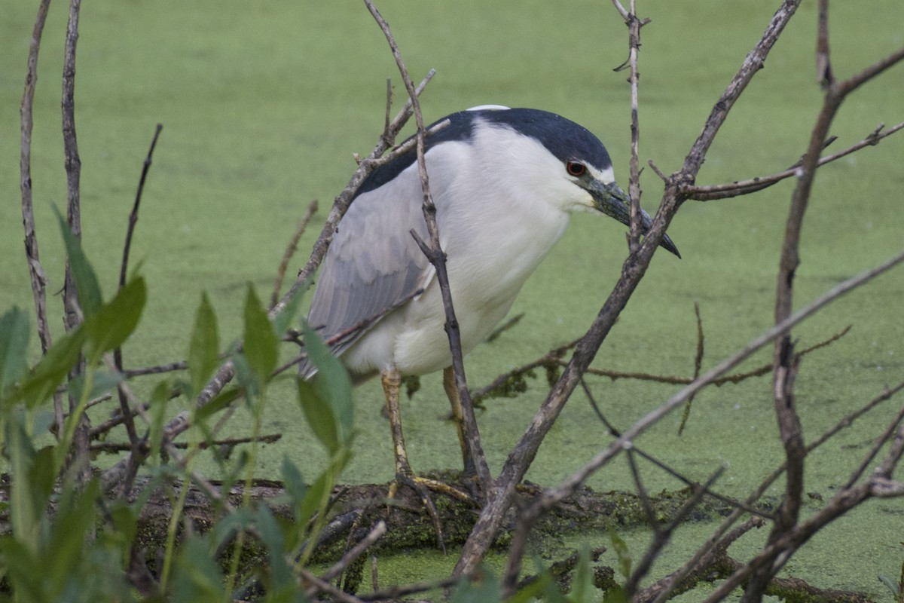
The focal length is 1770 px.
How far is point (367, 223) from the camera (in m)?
2.261
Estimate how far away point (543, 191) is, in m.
2.137
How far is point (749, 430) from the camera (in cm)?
250.4
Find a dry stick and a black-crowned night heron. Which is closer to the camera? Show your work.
Dry stick: pixel (301, 280), depth: about 182.8 cm
Black-crowned night heron: pixel (477, 239), depth: about 213.2 cm
Depths: 182.8 < 213.2
Answer: dry stick
